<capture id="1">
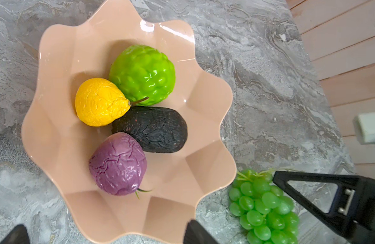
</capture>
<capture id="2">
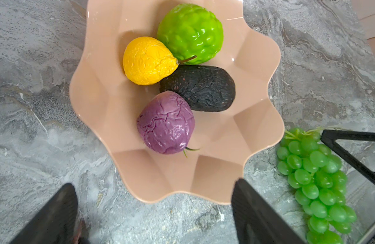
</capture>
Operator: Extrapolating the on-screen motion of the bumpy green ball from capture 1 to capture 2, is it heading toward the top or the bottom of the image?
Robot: the top
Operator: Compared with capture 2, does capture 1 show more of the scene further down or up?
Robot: up
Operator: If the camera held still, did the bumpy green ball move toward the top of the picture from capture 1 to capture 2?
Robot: yes
